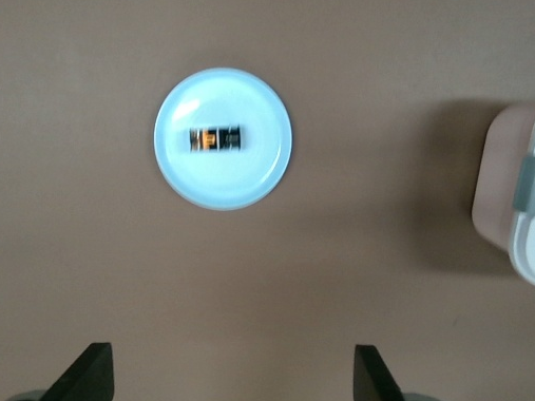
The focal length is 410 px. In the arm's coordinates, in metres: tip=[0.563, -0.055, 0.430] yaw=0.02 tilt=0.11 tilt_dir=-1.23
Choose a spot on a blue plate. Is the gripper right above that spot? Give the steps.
Blue plate: pixel (231, 178)
Going straight down, the gripper lands at: (242, 200)
Gap right in the image ≈ -0.014 m
Gap up in the image ≈ 0.030 m
Image right, in the arm's axes = (cos(yaw), sin(yaw)) = (cos(0.02), sin(0.02)) = (1.000, 0.020)
Image up, in the arm's axes = (-sin(yaw), cos(yaw)) = (-0.020, 1.000)
Move = gap right × image right + gap up × image up = -0.014 × (1.000, 0.020) + 0.030 × (-0.020, 1.000) = (-0.015, 0.030) m
Goal = tip + move = (0.563, -0.055) + (-0.015, 0.030) = (0.548, -0.025) m
Distance to move = √((-0.015)² + 0.030²) = 0.034 m
Lined up (within 0.02 m)? 0.034 ≥ 0.02, so no
